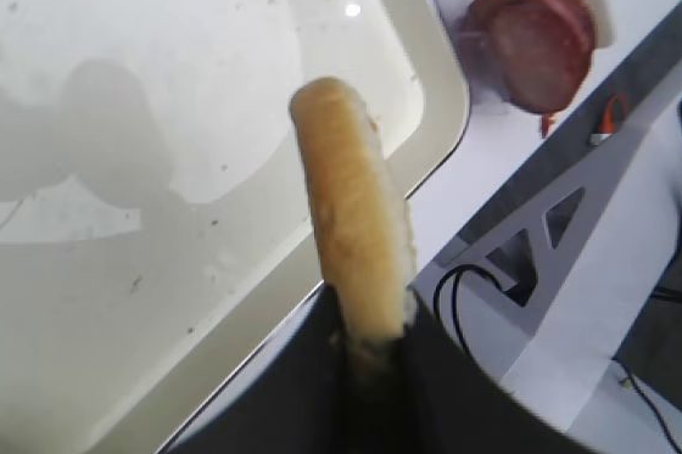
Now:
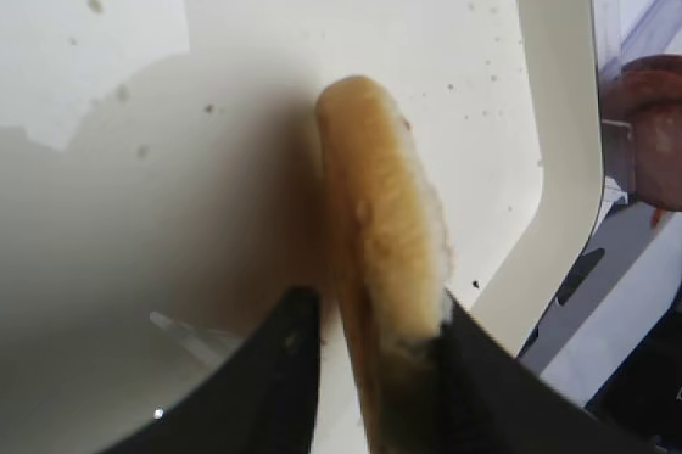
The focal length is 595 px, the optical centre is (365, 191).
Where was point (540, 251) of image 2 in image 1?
[415, 154]
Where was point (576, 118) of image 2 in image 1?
[424, 29]
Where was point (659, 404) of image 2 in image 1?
out of view
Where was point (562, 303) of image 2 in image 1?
[558, 246]
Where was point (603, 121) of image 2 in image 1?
[460, 36]
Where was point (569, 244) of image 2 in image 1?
[440, 146]
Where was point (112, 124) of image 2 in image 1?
out of view
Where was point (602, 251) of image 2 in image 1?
[586, 189]
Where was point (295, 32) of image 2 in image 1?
out of view
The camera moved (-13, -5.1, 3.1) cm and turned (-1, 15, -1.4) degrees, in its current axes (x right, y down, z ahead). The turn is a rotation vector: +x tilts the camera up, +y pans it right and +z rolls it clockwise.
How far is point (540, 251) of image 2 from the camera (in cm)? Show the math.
Match in image 1: (415, 154)
Lens distortion: small
Corrected for the turn = (415, 154) rotated by (1, -15, 1.4) degrees = (259, 142)
Parallax in x = 259 − 540 = -281 px
Pixels from centre = 259 − 365 = -106 px
Depth = (focal length × move right − pixels from centre × move ahead) ÷ parallax = (595 × (-13) − (-106) × 3.1) ÷ (-281) = (-7735 − (-328.6)) ÷ (-281) = -7406.4 ÷ (-281) = 26.4 cm
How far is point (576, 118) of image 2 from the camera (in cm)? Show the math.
Match in image 1: (424, 29)
Lens distortion: small
Corrected for the turn = (424, 29) rotated by (1, -15, 1.4) degrees = (271, 16)
Parallax in x = 271 − 576 = -305 px
Pixels from centre = 271 − 365 = -94 px
Depth = (focal length × move right − pixels from centre × move ahead) ÷ parallax = (595 × (-13) − (-94) × 3.1) ÷ (-305) = (-7735 − (-291.4)) ÷ (-305) = -7443.6 ÷ (-305) = 24.4 cm
